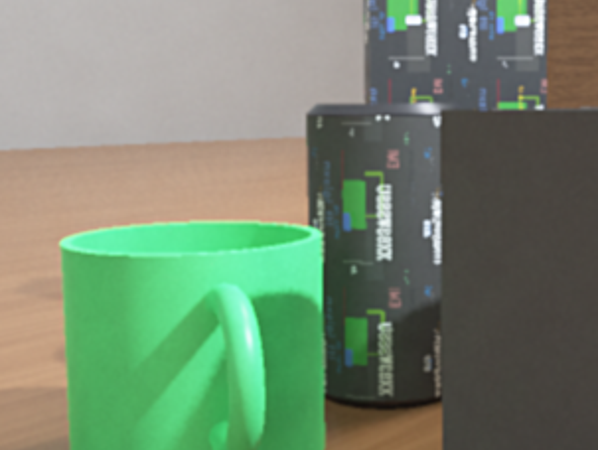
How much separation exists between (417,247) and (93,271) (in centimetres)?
12.9

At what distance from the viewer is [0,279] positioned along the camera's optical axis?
2.426 ft

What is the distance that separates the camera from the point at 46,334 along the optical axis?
55.6 cm

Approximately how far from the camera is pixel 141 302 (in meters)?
0.310

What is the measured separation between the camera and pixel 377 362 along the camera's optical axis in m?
0.390

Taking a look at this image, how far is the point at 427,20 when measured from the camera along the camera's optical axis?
0.463 meters

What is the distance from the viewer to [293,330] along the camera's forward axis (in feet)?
1.069

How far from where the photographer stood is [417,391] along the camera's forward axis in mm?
392

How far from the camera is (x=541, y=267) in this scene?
255 millimetres

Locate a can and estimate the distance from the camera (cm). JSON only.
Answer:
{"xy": [377, 251], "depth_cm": 38.5}

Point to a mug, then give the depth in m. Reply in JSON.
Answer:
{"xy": [176, 356], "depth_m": 0.311}

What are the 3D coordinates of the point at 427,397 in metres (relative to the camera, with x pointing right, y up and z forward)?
(0.051, -0.069, 0.394)

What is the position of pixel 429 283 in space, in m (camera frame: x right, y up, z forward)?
(0.051, -0.023, 0.389)
